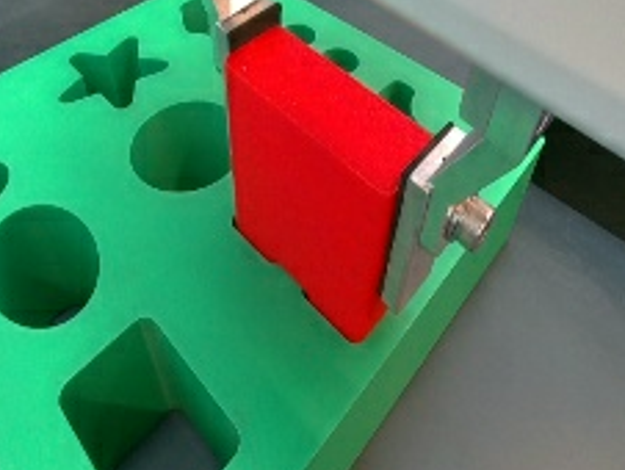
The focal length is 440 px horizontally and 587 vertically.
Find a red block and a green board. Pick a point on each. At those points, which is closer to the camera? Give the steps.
Red block: pixel (319, 161), depth ~ 11.9 cm
Green board: pixel (103, 288), depth ~ 15.7 cm
Depths: 11.9 < 15.7
Answer: red block
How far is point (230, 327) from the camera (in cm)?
14.8
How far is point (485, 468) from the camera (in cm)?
17.4
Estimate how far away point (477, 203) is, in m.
0.111
